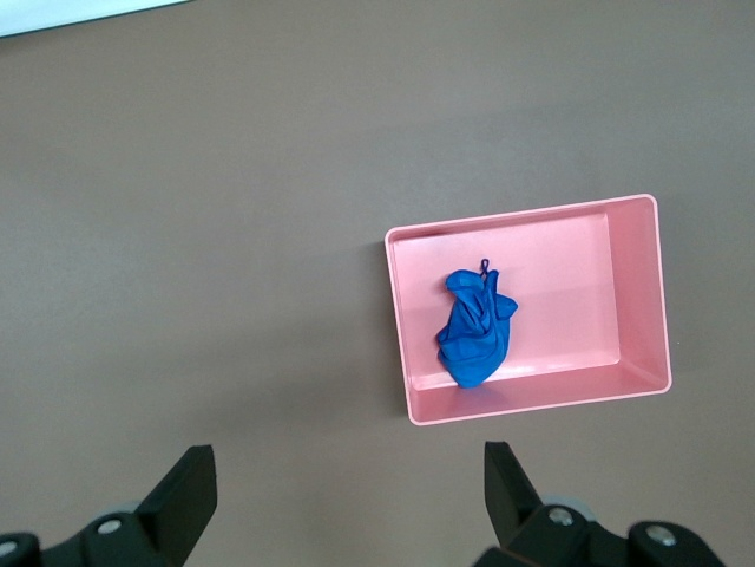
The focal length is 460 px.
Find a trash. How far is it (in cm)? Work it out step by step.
Pixel: (474, 327)
Edge pixels: (467, 388), (486, 260)
Span in the image = sqrt((486 - 467)^2 + (388 - 260)^2) = 129 px
Physical span: about 18.2 cm
Depth = focal length * physical span / span in the image = 460 * 18.2 / 129 = 64.9 cm
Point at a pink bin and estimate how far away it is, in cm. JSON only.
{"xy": [637, 297], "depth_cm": 58.7}
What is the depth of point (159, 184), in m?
0.630
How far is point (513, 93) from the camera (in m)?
0.614
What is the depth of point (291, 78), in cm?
61.5
